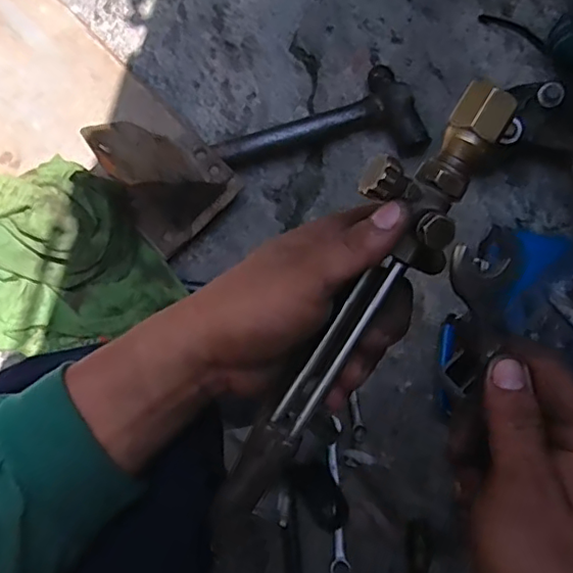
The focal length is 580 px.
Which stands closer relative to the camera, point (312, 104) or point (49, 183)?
point (49, 183)

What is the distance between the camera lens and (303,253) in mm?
271

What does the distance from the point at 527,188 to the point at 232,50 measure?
0.445 meters

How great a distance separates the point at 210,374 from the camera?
0.289 metres

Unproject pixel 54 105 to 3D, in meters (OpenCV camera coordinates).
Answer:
(-0.312, -0.243, 0.775)

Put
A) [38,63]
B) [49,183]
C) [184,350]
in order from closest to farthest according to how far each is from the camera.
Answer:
[184,350] → [49,183] → [38,63]

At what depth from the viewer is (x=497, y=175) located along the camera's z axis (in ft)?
2.433

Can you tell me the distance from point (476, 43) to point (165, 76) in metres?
0.430

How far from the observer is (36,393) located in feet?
0.935

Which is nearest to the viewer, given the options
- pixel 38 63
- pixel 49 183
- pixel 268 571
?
pixel 268 571

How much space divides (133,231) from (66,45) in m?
0.306

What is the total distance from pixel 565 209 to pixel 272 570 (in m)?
0.538

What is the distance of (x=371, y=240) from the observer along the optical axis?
0.893 feet

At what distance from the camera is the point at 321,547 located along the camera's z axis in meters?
0.627

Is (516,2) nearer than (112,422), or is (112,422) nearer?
(112,422)

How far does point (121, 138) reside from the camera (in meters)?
0.609

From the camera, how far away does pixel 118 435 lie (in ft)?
0.926

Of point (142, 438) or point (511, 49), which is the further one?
point (511, 49)

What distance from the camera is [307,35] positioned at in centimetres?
81.7

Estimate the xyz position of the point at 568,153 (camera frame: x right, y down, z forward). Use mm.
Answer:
(309, -146, 647)

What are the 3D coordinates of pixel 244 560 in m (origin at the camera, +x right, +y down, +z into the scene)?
(-0.044, 0.288, 0.620)

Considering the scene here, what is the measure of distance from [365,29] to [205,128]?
9.95 inches

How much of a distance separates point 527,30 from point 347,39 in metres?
0.252
